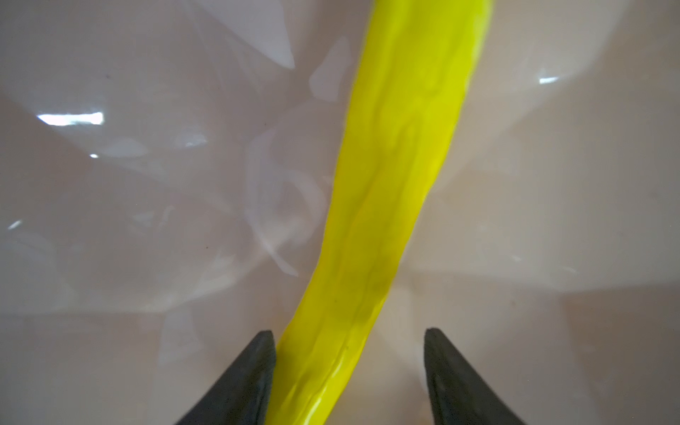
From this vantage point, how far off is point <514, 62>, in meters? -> 0.065
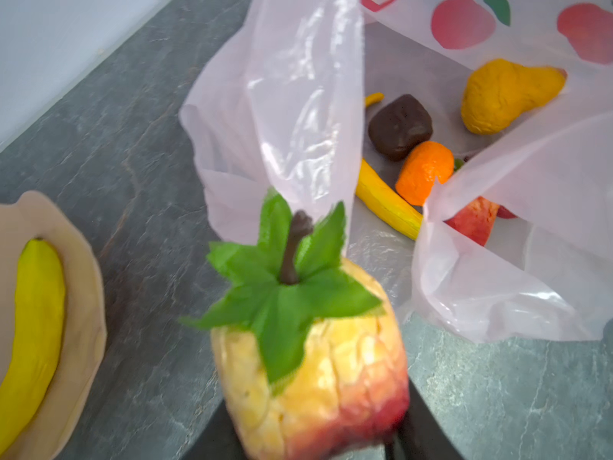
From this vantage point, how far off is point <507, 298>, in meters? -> 0.133
